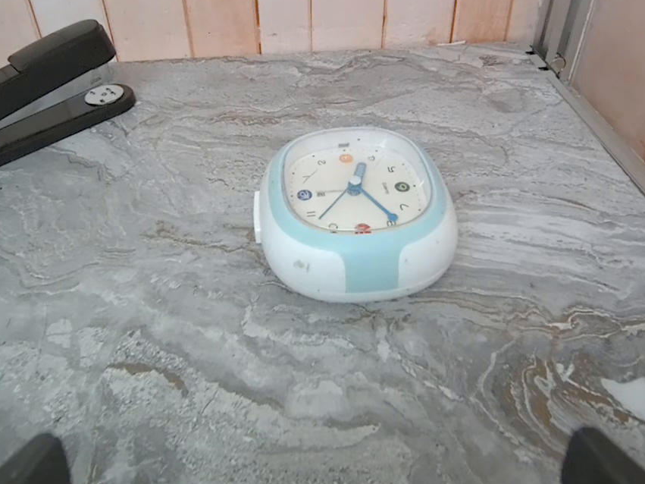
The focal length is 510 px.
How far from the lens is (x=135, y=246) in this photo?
11.02 inches

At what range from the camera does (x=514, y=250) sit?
0.27 m

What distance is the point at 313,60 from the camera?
0.42m

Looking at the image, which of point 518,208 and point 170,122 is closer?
point 518,208

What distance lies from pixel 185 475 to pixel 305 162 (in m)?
0.14

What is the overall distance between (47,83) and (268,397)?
25.1 cm

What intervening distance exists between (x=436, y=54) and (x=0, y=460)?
38.9cm

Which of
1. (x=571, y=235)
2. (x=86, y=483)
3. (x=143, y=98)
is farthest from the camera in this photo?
(x=143, y=98)

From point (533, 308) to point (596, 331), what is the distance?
0.03m

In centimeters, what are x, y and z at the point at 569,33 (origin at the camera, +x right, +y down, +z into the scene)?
(22.8, -18.2, 45.4)

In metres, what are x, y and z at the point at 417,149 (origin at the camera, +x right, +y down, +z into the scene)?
(0.051, -0.049, 0.277)

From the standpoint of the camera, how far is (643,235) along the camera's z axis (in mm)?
281

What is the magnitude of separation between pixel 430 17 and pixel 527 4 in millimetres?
92

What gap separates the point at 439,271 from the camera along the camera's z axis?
241 millimetres

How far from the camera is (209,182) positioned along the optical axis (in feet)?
1.04

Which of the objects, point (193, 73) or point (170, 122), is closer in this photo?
point (170, 122)

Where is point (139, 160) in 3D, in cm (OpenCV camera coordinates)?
(-12.3, -5.2, 33.2)

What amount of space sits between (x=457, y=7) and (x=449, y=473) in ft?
1.29

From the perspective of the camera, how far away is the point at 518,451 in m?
0.21

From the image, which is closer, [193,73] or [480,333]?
[480,333]

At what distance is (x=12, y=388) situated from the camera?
0.23 metres

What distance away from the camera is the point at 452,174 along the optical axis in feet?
1.04

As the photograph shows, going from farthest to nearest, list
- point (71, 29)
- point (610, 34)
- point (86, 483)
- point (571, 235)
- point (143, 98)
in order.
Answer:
point (610, 34) > point (143, 98) > point (71, 29) > point (571, 235) > point (86, 483)
